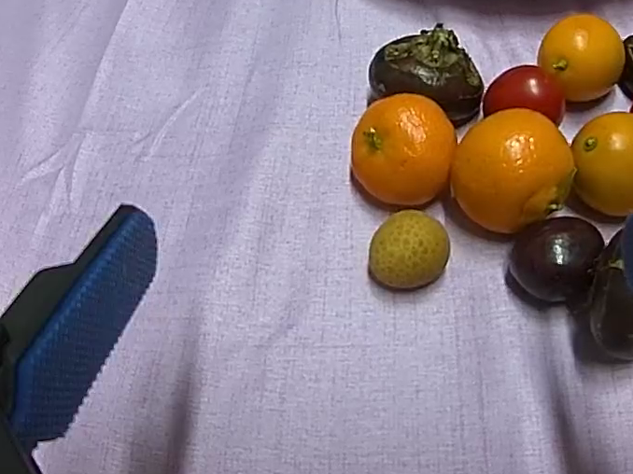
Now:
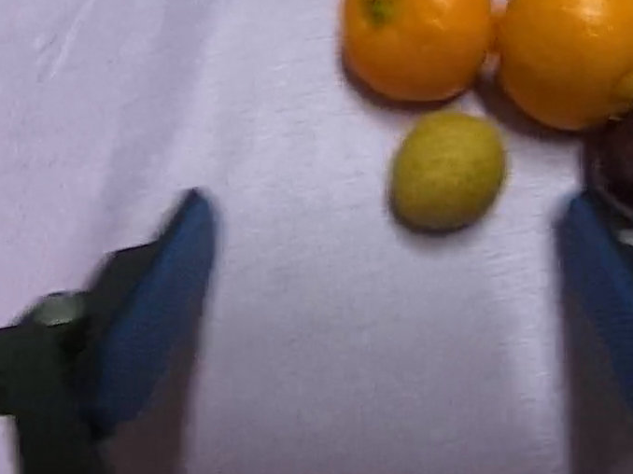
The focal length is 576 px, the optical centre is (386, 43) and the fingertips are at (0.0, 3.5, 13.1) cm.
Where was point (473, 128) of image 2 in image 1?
[424, 223]
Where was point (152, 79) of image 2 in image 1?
[220, 172]
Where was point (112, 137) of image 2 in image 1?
[187, 206]
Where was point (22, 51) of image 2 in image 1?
[124, 139]
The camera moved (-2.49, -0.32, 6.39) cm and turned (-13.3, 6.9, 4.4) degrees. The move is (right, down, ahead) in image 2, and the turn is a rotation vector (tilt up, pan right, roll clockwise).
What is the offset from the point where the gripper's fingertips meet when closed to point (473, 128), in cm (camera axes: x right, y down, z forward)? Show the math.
Match in image 1: (424, 223)
Lens distortion: small
With the camera's turn undone = (424, 223) rotated by (13.3, -6.9, -4.4) degrees = (362, 83)
Shift in x = 362 - 473 = -111 px
Pixels from centre = 362 - 386 = -24 px
Depth = (focal length × move right - pixels from centre × move ahead) / shift = (576 × (-2.49) - (-24) × 6.39) / (-111) = (-1434.24 - (-153.36)) / (-111) = -1280.88 / (-111) = 11.5 cm
Right of the camera = (x - centre x) × depth / focal length = (473 - 386) × 11.5 / 576 = 1.7 cm
Down from the camera = (y - centre y) × depth / focal length = (128 - 43) × 11.5 / 576 = 1.7 cm
Offset = (right, down, depth) - fingertips = (1.7, 1.7, 11.5) - (0.0, 3.5, 13.1) = (1.7, -1.8, -1.6) cm
Would the fingertips close on that exact spot? no
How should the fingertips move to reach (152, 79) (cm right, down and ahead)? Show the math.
Match in image 1: (220, 172)
Lens distortion: too large to triangulate
Estimated depth ≈ 14.8 cm
Right of the camera ≈ -6.4 cm
Down from the camera ≈ 1.0 cm
Offset = (right, down, depth) - fingertips = (-6.4, 1.0, 14.8) - (0.0, 3.5, 13.1) = (-6.4, -2.5, 1.7) cm
Would the fingertips close on that exact spot? no
